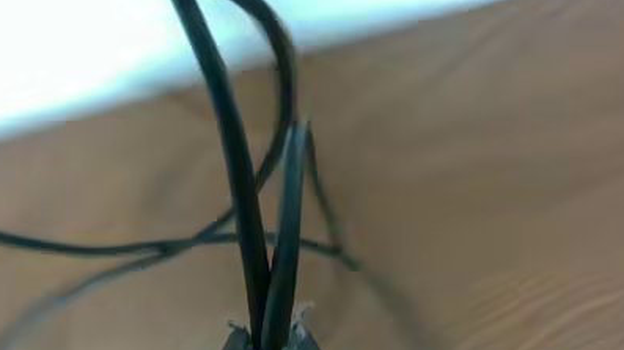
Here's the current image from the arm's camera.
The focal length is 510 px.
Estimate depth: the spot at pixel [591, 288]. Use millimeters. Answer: It's roughly 347 millimetres from the lens.
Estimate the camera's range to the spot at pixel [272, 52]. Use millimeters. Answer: Roughly 363 millimetres.
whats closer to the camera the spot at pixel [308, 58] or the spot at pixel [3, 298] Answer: The spot at pixel [3, 298] is nearer the lens.
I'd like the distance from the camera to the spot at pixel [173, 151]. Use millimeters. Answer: About 337 millimetres.
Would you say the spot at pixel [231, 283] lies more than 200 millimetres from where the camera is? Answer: Yep.
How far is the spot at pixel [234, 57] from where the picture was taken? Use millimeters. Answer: I'd say 356 millimetres.
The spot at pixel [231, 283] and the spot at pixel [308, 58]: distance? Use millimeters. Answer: 165 millimetres
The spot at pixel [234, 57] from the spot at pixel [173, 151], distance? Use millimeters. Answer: Somewhere around 79 millimetres.
